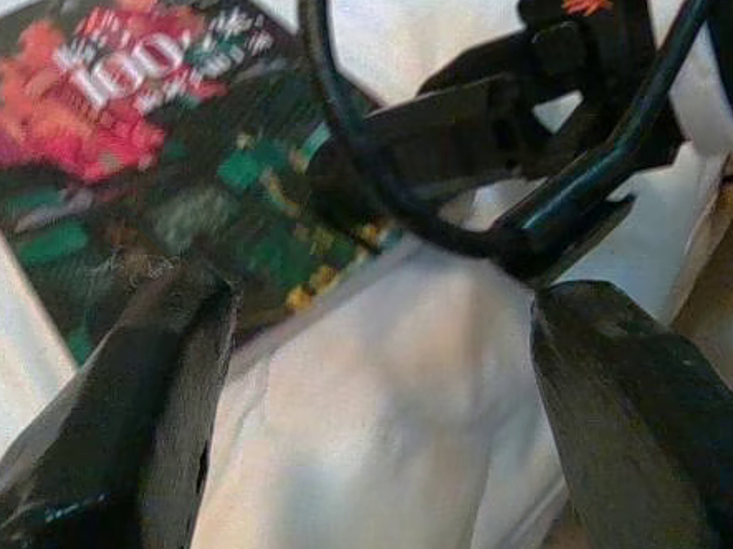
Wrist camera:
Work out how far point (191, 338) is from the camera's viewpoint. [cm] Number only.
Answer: 7.8
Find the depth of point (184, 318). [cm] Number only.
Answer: 8.1
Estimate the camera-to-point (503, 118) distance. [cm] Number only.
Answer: 16.3
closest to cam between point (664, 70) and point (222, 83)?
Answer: point (664, 70)
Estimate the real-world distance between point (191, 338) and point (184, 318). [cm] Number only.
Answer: 0.5
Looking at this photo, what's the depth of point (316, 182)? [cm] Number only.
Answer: 23.3
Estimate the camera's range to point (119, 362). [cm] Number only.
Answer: 7.1
